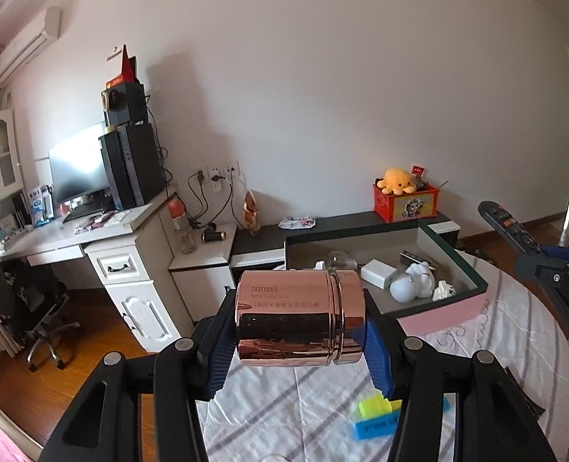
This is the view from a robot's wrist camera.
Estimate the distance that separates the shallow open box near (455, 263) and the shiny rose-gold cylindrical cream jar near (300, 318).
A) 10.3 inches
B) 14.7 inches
B
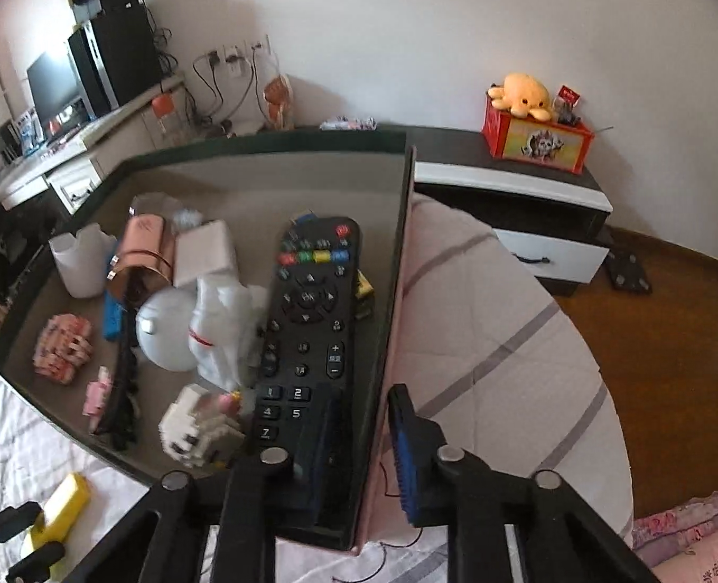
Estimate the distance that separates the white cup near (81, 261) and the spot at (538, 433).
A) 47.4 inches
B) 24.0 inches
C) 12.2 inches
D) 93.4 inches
C
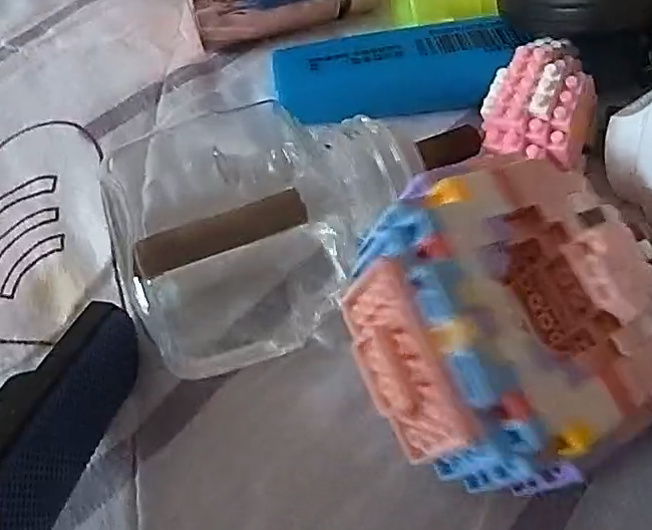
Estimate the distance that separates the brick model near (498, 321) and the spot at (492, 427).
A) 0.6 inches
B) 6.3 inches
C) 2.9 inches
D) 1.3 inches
A
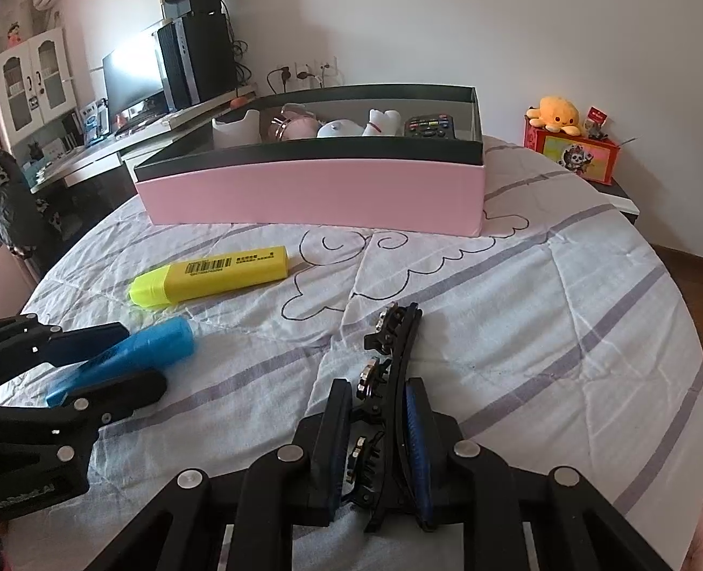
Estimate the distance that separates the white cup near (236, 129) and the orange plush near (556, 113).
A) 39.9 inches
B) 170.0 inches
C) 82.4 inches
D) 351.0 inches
A
